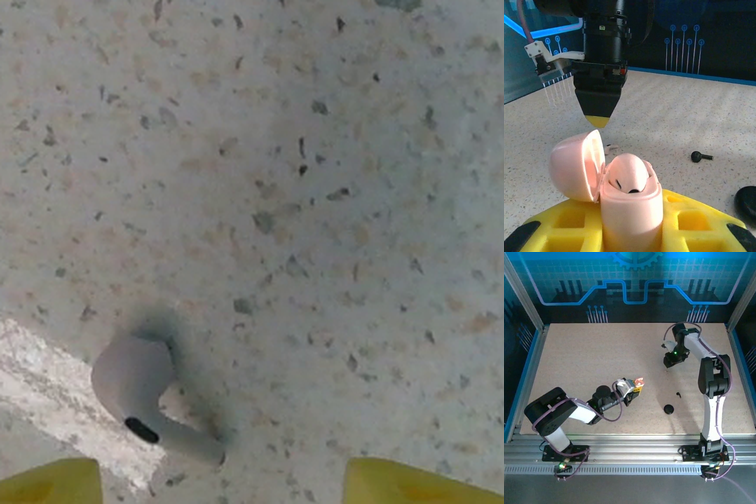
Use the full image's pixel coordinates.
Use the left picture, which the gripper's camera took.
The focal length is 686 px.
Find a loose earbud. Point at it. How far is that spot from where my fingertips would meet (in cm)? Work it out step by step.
Where the fingertips would meet: pixel (220, 489), depth ≈ 9.3 cm
Loose earbud: pixel (142, 395), depth ≈ 13.1 cm
Ahead = object depth − fingertip depth = 13.1 − 9.3 = 3.8 cm
Right of the fingertips ≈ -1.4 cm
Down from the fingertips ≈ -0.4 cm
Total distance = √(ahead² + right² + down²) = √(3.8² + (-1.4)² + (-0.4)²) = 4.1 cm
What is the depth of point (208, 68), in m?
0.120
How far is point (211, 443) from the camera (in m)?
0.139
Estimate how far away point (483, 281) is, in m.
0.123
